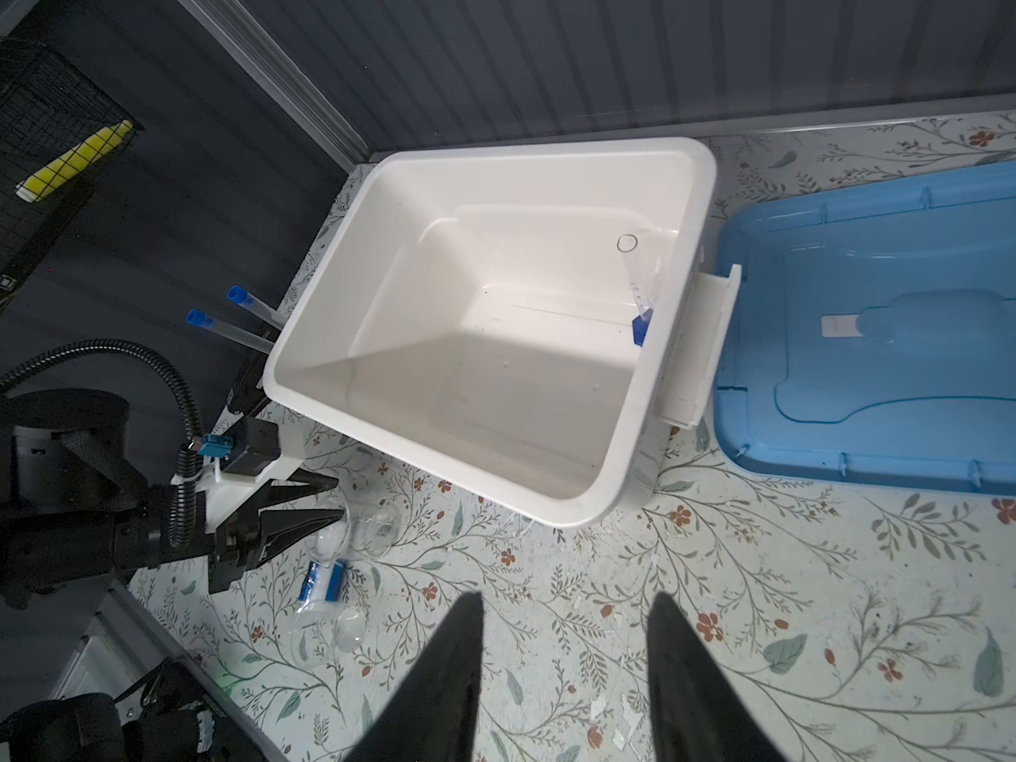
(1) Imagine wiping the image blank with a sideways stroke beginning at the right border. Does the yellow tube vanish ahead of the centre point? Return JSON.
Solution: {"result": "no"}
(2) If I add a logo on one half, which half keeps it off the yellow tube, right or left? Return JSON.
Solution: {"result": "right"}
